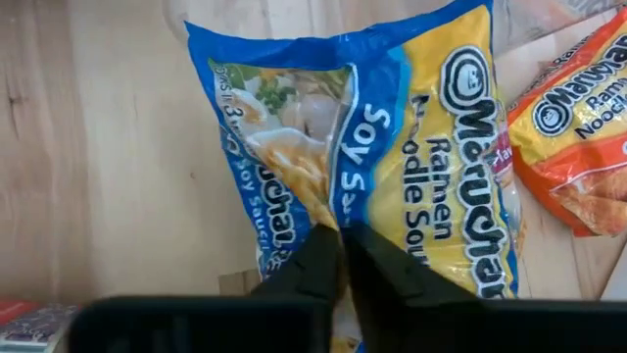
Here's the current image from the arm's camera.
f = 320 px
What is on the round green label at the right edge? There is no round green label at the right edge; what's there is an orange and yellow noodle packet.
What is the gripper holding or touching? A blue and yellow ramen packet
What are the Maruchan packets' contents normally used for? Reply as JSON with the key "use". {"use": "making noodle soup to eat"}
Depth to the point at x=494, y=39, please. 22.1 centimetres
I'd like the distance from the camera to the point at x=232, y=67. 10.0 centimetres
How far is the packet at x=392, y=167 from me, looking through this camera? 10.7 centimetres
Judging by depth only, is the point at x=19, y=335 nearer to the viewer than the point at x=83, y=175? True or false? true
